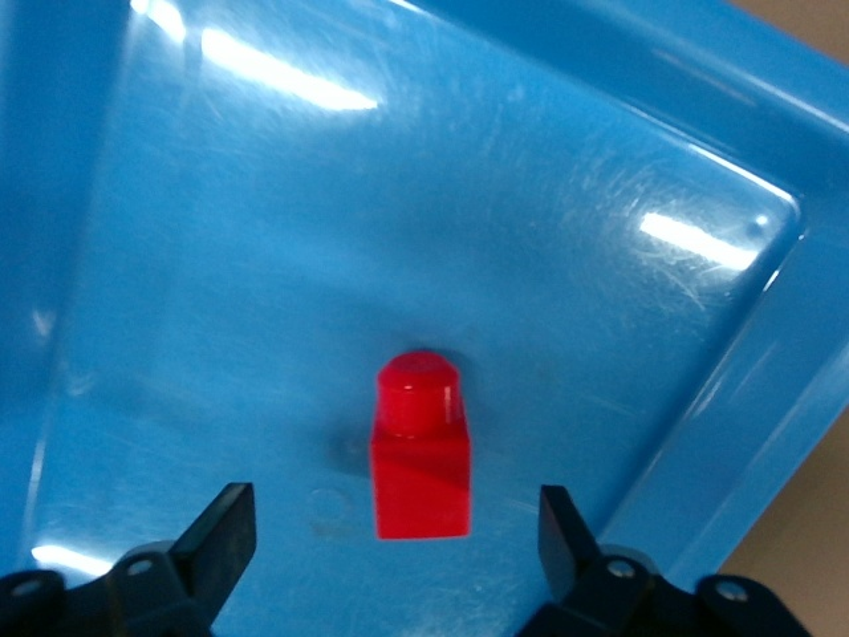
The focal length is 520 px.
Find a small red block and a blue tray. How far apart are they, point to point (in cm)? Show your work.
Small red block: pixel (421, 451), depth: about 15.2 cm
Blue tray: pixel (239, 239), depth: about 16.3 cm
Difference across the image: about 8.7 cm
Depth difference = 16.3 - 15.2 = 1.1 cm
Straight-line distance = sqrt(difference across the image^2 + depth difference^2) = sqrt(8.7^2 + 1.1^2) = 8.8 cm
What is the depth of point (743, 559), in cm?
21.9
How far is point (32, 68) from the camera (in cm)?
12.7
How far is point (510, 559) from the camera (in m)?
0.212
